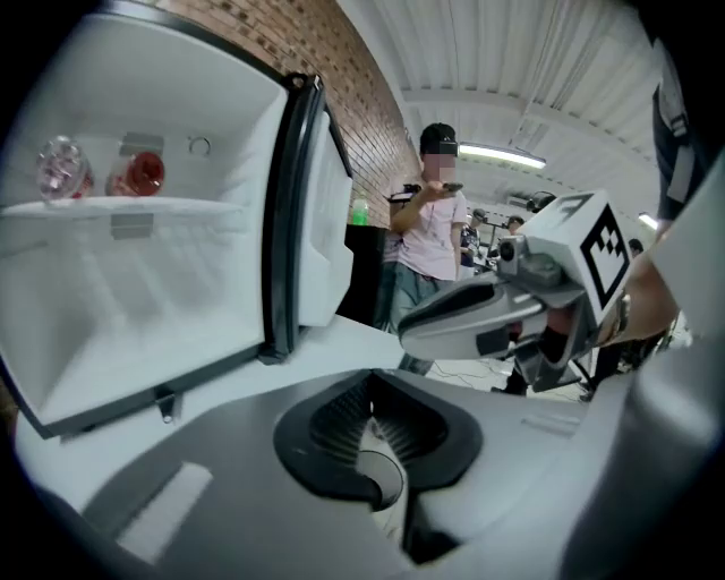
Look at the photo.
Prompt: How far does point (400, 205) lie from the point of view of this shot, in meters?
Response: Close to 0.829 m.

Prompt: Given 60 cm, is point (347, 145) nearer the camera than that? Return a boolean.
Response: false

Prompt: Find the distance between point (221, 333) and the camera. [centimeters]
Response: 24.5 cm.

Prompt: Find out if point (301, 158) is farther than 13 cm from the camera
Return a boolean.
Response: true

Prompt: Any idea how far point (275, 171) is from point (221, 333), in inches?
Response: Close to 11.2 in.

